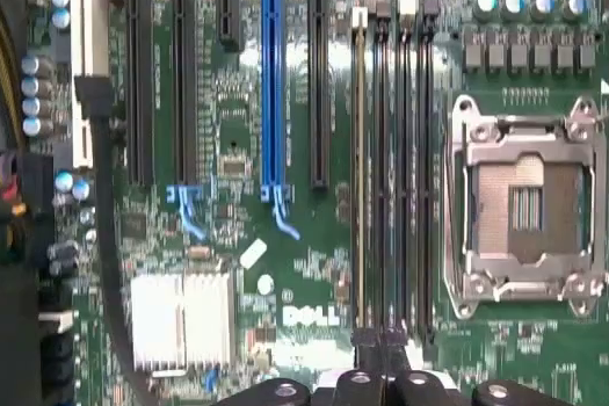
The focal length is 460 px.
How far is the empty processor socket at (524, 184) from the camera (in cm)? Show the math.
True size ≈ 8.5 cm
Endpoints: (523, 116), (526, 300)
Size in pixels = √((526 - 523)² + (300 - 116)²) = 184 px
Depth = focal length × true size / size in pixels = 460 × 8.5 / 184 = 21.2 cm
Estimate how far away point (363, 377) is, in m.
0.110
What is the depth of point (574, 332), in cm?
21.6
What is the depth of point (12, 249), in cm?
18.5
